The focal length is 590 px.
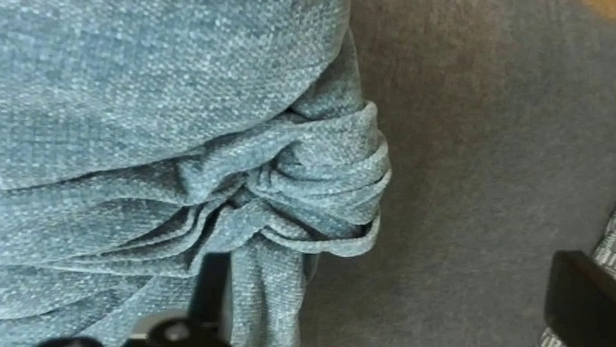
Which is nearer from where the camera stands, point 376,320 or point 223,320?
point 223,320

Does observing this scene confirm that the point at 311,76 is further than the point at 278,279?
No

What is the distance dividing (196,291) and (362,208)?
0.23m

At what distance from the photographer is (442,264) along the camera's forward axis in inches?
30.53

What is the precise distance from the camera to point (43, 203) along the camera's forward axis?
0.955 feet

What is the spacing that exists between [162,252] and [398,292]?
459 mm

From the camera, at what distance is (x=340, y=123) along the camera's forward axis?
316mm

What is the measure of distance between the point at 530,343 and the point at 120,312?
0.89 meters

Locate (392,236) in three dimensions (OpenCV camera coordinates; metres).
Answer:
(0.096, 0.072, 0.678)

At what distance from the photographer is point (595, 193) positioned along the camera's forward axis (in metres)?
1.02

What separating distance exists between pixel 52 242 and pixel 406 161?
42.6 centimetres

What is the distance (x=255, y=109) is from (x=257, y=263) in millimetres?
112

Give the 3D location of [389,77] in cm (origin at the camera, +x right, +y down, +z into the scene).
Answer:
(7.9, -9.3, 58.6)

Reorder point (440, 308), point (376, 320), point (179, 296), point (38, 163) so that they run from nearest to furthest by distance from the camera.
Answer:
point (38, 163) < point (179, 296) < point (376, 320) < point (440, 308)

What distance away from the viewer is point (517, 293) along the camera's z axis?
94.2 centimetres

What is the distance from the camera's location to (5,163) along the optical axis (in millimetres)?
282

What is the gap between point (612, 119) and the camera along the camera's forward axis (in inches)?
38.30

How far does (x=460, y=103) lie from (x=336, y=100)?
0.40 meters

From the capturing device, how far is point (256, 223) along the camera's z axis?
13.45 inches

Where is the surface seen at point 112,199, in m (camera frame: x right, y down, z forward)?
(-0.105, 0.014, 0.310)

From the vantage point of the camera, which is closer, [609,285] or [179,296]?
[609,285]

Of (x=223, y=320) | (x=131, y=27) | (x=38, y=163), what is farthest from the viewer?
(x=38, y=163)

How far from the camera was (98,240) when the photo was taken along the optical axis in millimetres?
307
